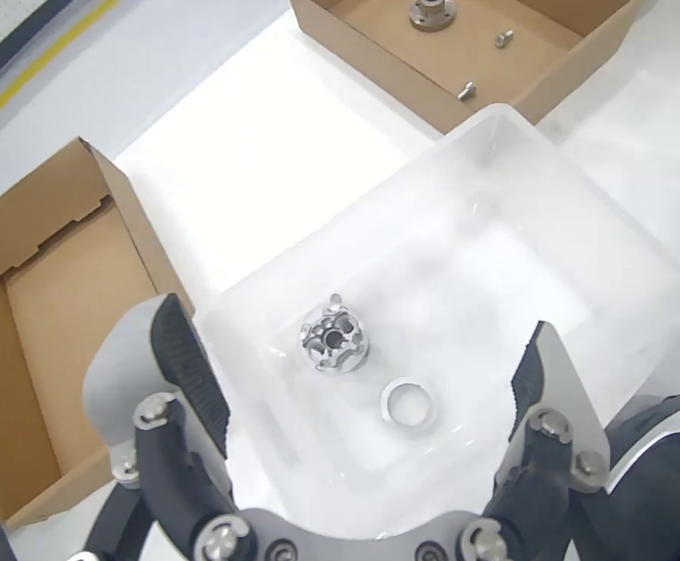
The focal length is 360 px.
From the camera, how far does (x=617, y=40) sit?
1.192 feet

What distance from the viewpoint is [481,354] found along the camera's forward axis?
12.30 inches

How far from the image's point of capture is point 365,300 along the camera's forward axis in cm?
34.6

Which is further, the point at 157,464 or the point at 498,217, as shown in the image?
the point at 498,217

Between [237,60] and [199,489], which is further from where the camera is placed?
[237,60]

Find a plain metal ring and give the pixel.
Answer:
[407, 407]

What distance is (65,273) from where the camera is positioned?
41.6cm

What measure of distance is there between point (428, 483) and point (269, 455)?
0.139 m

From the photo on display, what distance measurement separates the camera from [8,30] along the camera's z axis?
54.39 inches

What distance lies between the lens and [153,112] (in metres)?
1.213

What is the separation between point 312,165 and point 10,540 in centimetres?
52.0

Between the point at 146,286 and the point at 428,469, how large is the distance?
340 millimetres

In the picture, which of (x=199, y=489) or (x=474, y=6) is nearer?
(x=199, y=489)

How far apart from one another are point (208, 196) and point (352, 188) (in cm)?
16.6

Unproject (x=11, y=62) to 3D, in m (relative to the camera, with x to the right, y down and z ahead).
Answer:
(-1.403, -0.939, 1.473)

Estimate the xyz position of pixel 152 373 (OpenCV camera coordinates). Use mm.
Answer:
(-46, 23, 86)

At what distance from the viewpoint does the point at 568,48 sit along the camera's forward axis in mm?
397

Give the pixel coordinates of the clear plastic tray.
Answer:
[616,232]

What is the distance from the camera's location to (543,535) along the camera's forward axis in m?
0.062

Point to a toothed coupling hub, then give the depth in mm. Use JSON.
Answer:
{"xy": [333, 346], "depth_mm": 278}
